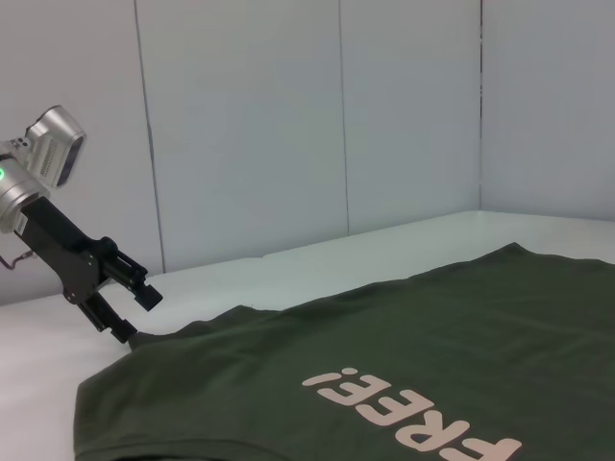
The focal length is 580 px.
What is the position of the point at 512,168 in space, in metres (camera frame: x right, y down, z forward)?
(0.436, -0.139, 1.279)

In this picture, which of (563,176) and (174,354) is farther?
(563,176)

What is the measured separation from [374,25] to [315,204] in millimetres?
364

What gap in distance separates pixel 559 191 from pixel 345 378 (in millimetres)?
883

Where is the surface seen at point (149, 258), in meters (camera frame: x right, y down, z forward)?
(-0.259, 0.042, 0.923)

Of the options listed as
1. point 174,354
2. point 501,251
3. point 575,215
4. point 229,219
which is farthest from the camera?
point 575,215

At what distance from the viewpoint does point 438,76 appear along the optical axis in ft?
4.078

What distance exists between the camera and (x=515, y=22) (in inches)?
48.04

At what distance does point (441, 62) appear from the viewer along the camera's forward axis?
4.078 ft

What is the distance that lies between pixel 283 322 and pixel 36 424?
0.806ft

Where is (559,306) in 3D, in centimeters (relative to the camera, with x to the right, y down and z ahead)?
(26.4, 8.0, 62.8)

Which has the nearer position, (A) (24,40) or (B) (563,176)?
(A) (24,40)

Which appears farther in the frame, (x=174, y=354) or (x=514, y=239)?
(x=514, y=239)

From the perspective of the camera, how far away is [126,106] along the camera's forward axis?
88.1cm

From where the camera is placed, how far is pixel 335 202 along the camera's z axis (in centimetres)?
113.3

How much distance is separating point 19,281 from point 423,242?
642 millimetres

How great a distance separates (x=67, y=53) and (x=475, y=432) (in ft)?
2.424

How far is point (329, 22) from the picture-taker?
1070 mm

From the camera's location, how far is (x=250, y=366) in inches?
19.73

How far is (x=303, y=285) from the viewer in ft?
2.598

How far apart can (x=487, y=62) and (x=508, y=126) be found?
0.150m

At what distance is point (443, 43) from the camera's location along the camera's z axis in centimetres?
123.7

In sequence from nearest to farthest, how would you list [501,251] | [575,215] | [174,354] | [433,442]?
[433,442], [174,354], [501,251], [575,215]
